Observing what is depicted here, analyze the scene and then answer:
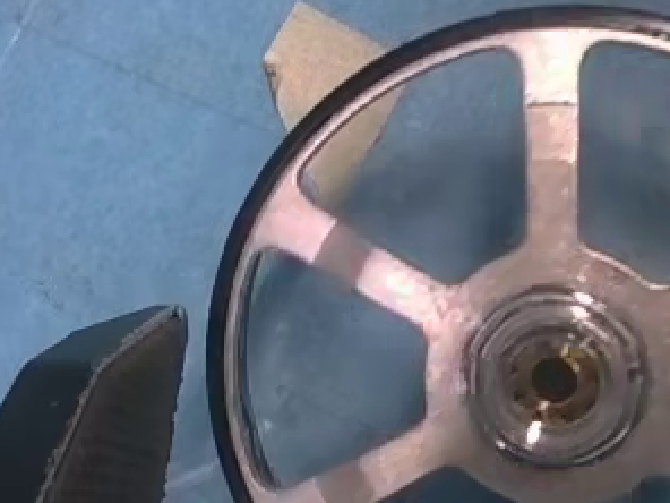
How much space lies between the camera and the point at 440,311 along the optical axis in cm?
10.4

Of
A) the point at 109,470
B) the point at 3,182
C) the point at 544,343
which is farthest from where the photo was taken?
the point at 3,182

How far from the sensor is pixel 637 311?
0.097 meters

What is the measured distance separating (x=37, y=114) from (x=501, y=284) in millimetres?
95

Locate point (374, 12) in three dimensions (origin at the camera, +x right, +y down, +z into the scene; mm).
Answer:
(7, -40, 150)

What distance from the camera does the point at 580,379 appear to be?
0.323ft

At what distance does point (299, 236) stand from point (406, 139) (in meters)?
0.035

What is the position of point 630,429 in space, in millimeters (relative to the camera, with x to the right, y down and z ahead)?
(32, 19, 97)

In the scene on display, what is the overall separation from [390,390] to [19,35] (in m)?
0.094

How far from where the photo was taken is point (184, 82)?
15.4 centimetres

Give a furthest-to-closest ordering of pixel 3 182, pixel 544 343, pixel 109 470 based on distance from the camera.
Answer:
1. pixel 3 182
2. pixel 544 343
3. pixel 109 470

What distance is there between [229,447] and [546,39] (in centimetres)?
6.5

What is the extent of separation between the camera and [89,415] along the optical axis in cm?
7.5

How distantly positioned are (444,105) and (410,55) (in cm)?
3.2

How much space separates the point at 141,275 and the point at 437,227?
48 millimetres

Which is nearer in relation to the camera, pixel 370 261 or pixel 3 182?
pixel 370 261

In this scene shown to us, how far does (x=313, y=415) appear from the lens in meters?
0.133

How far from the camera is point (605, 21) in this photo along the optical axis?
103 millimetres

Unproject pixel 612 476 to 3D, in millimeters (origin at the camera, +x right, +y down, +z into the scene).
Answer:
(30, 25, 98)

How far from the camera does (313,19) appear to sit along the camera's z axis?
0.152 metres

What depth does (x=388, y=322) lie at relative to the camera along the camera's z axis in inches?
5.31

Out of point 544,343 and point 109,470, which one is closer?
point 109,470

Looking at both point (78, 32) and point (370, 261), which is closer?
point (370, 261)
